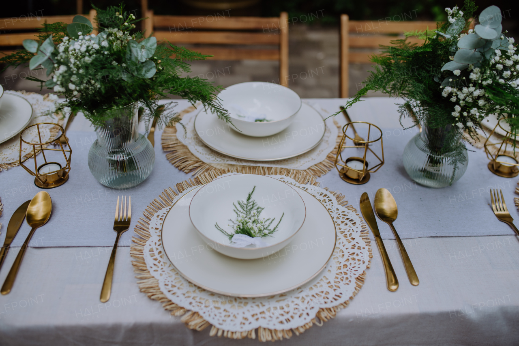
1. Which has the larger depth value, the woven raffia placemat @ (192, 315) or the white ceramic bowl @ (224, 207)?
white ceramic bowl
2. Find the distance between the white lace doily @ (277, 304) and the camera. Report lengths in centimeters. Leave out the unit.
66.6
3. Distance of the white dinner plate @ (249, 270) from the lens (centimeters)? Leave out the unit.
70.2
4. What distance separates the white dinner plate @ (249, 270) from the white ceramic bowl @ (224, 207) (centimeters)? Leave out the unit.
13.1
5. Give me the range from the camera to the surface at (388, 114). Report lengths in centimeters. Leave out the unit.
113.5
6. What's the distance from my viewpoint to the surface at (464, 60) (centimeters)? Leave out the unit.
75.6
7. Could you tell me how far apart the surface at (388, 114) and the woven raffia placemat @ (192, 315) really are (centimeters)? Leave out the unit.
72.1
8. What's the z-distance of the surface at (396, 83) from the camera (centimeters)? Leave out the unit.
83.6
